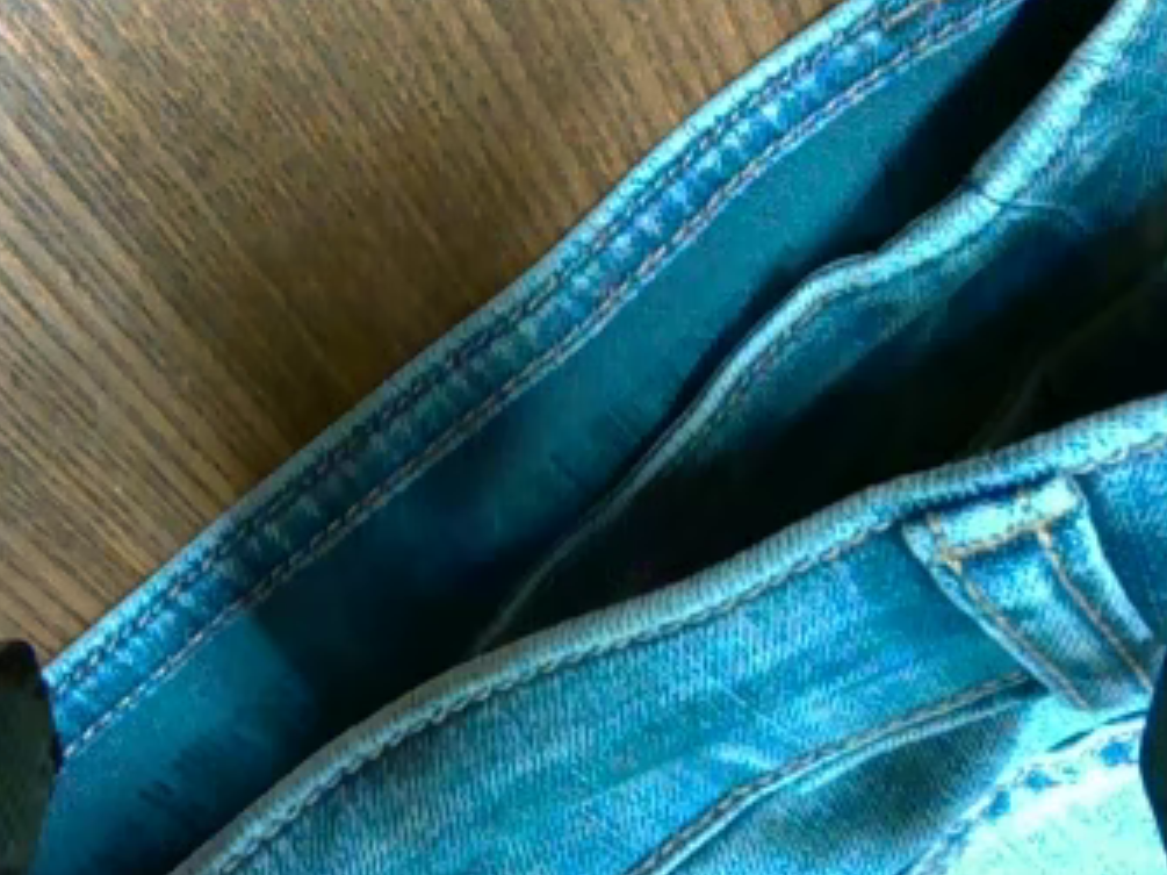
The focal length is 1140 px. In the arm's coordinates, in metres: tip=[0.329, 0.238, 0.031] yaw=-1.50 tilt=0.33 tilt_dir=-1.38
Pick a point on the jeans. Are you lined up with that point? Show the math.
Jeans: at (980, 395)
Spot straight below the gripper: (594, 689)
Gap right in the picture ≈ 0.056 m
Gap up in the picture ≈ 0.006 m
Picture right, in the arm's axes = (cos(yaw), sin(yaw)) = (cos(-1.50), sin(-1.50)) = (0.071, -0.997)
Picture up, in the arm's axes = (-sin(yaw), cos(yaw)) = (0.997, 0.071)
Move = gap right × picture right + gap up × picture up = 0.056 × (0.071, -0.997) + 0.006 × (0.997, 0.071) = (0.010, -0.055) m
Target = tip + move = (0.329, 0.238) + (0.010, -0.055) = (0.339, 0.183) m
Distance to move = √(0.010² + (-0.055)²) = 0.056 m
Lined up (within 0.02 m)? 0.056 ≥ 0.02, so no
